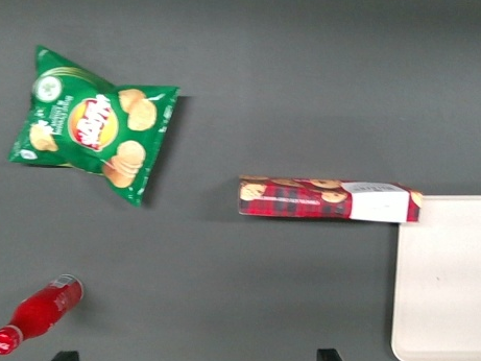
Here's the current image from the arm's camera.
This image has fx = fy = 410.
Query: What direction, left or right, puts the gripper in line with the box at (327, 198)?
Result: right
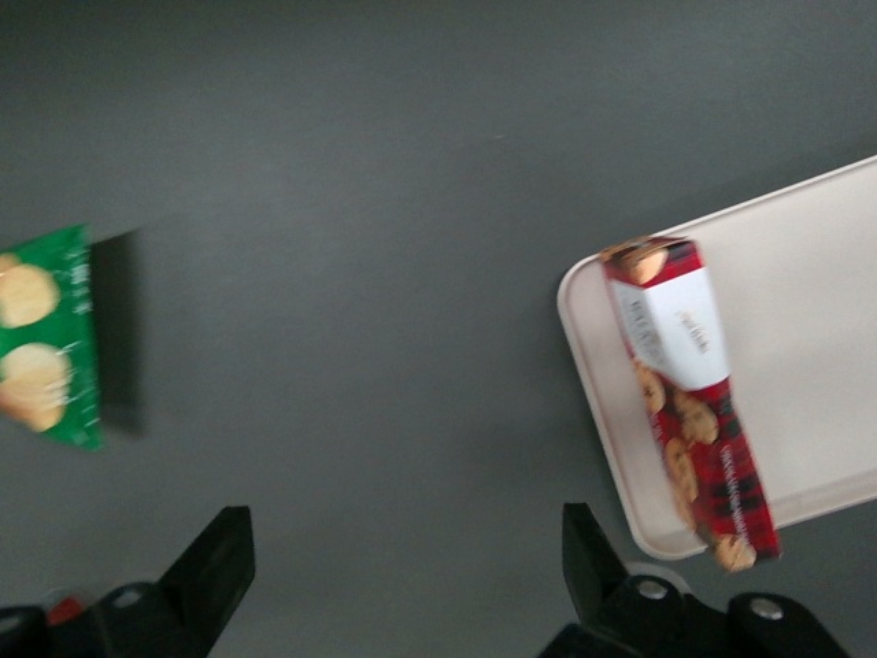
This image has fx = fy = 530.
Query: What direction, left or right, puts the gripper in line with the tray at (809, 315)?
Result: right
